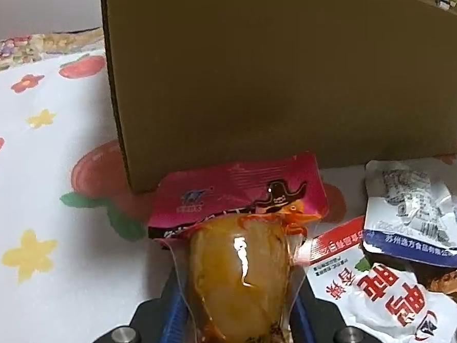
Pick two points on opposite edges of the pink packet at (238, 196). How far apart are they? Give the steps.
Actual size ≈ 7.7 cm
Edges: (151, 208), (322, 185)
Size in the image = √((322 - 151)² + (208 - 185)²) = 173 px
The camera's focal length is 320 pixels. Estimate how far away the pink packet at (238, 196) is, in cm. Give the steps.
Distance from the camera = focal length · actual size / size in the image = 320 · 7.7 / 173 = 14.2 cm
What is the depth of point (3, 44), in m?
0.862
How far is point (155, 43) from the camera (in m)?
0.108
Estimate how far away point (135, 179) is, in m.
0.164
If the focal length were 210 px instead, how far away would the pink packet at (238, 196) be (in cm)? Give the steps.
Distance from the camera = focal length · actual size / size in the image = 210 · 7.7 / 173 = 9.3 cm
